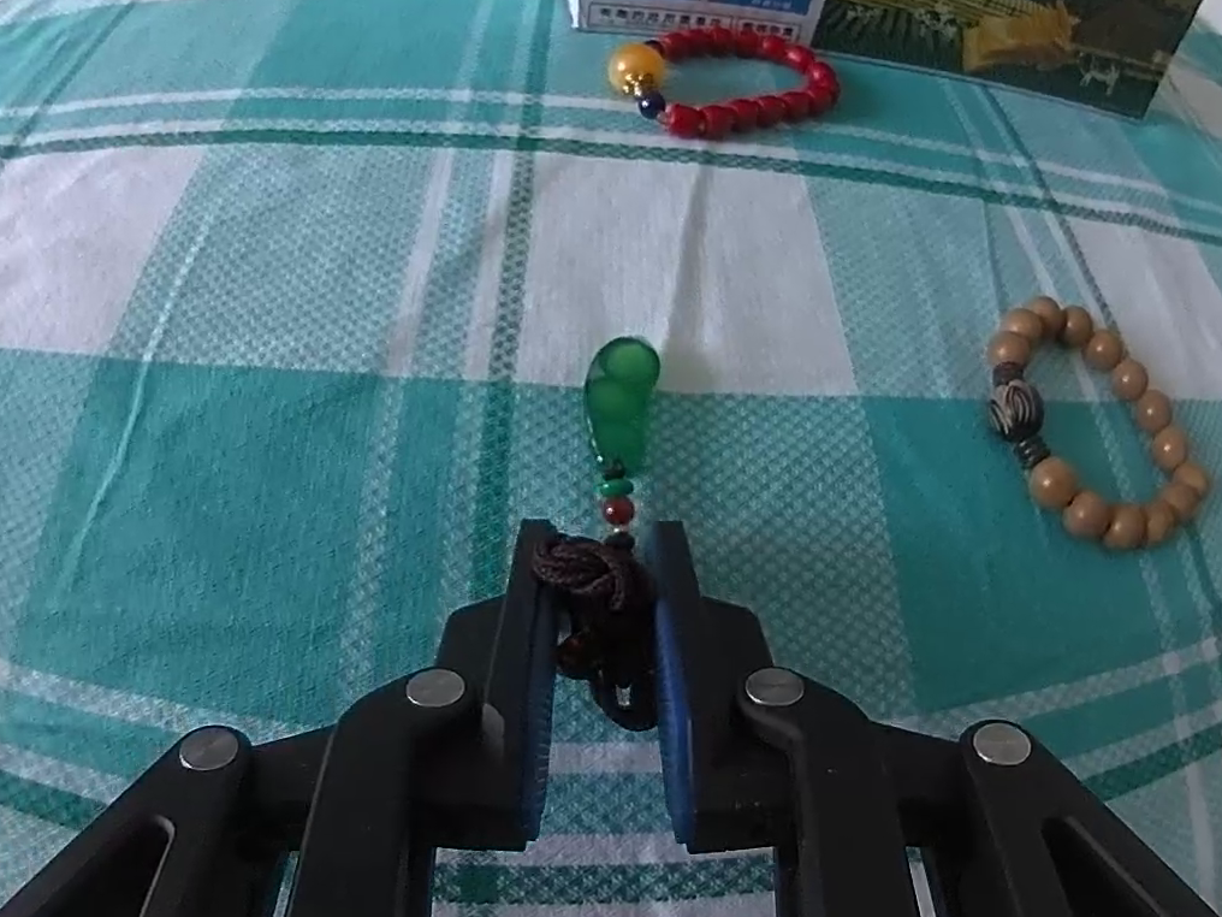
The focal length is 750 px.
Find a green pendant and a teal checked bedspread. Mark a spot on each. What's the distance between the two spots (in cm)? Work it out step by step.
Green pendant: at (618, 386), depth ≈ 14.3 cm
Teal checked bedspread: at (165, 354), depth ≈ 14.3 cm
Difference across the image ≈ 9.9 cm
Depth difference = 14.3 − 14.3 = 0.0 cm
Total distance = √(difference across the image² + depth difference²) = √(9.9² + 0.0²) = 9.9 cm
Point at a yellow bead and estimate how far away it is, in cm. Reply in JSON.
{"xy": [639, 66], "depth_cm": 20.5}
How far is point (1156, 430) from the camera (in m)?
0.156
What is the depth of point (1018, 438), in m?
0.148
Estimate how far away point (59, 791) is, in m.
0.087
